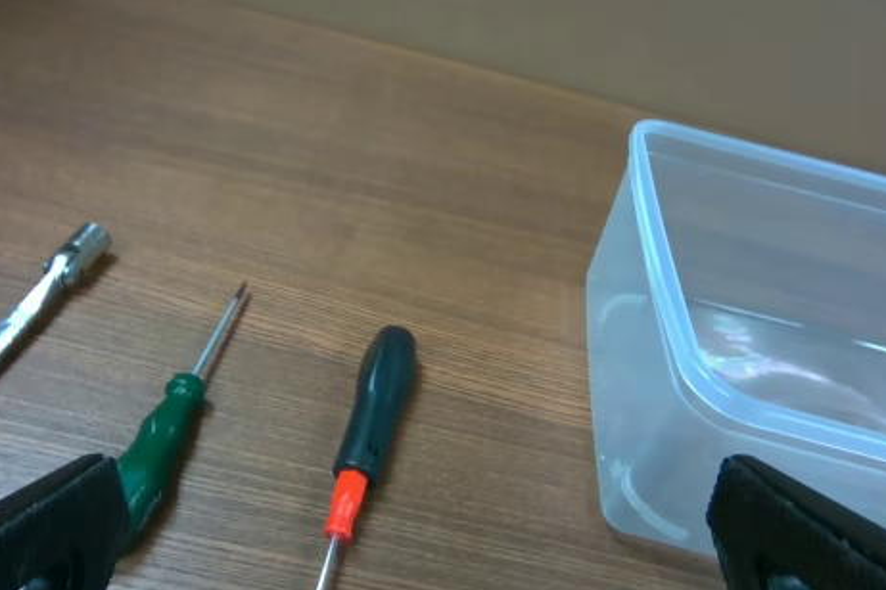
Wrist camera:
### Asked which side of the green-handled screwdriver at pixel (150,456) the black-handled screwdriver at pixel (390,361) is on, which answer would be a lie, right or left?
Left.

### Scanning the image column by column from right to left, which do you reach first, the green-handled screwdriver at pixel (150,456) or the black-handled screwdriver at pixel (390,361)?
The black-handled screwdriver.

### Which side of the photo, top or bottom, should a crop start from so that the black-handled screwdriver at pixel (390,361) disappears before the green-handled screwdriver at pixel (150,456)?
Top.

